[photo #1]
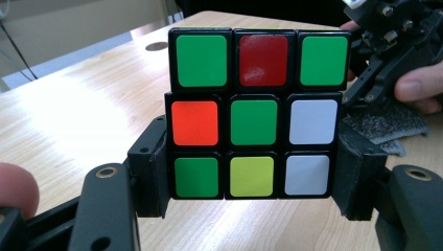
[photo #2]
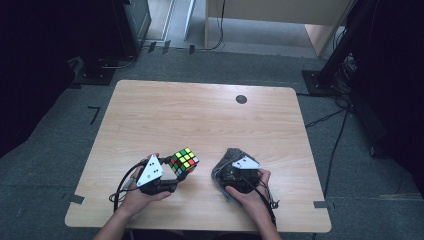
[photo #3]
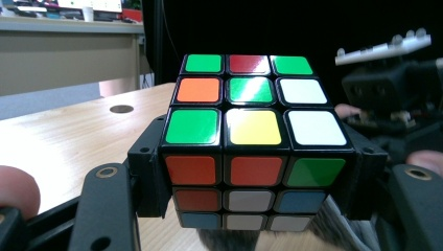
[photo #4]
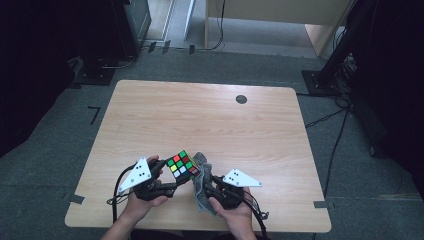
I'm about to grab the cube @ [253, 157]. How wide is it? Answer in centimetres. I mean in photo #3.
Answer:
Approx. 6.1 centimeters.
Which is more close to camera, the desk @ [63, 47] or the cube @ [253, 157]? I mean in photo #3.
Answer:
The cube.
